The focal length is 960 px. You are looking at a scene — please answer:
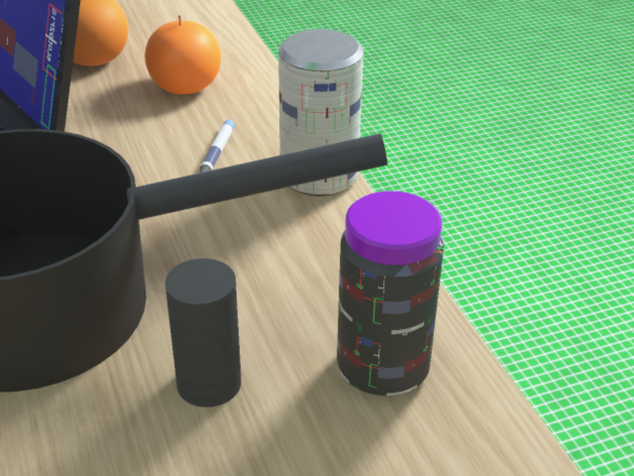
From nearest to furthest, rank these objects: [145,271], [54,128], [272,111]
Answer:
[145,271], [54,128], [272,111]

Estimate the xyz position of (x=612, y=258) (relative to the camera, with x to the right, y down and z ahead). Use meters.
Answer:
(0.579, 0.040, 1.875)

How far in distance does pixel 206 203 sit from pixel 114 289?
0.268ft

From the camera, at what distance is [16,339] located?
0.589 m

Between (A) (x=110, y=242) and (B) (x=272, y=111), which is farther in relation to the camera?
(B) (x=272, y=111)

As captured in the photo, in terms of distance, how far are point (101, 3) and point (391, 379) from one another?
1.714ft

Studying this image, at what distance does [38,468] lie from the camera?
56.9 cm

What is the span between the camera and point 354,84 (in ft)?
2.417

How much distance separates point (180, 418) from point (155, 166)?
0.289m

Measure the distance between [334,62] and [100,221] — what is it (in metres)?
0.212

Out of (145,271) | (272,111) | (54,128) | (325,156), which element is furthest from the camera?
(272,111)

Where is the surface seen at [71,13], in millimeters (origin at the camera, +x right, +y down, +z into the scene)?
(-197, -180, 768)

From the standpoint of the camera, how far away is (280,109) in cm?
76.2

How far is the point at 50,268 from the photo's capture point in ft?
1.859

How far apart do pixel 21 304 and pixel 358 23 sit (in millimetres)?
2235

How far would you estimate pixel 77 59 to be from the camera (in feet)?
3.078

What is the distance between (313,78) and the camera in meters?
0.720

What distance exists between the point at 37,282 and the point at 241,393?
147 millimetres

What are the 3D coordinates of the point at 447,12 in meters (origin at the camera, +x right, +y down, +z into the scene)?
(0.375, -0.649, 2.755)

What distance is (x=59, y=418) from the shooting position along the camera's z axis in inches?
23.58

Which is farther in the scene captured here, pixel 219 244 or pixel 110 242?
pixel 219 244

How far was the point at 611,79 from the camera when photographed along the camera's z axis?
2.447 meters
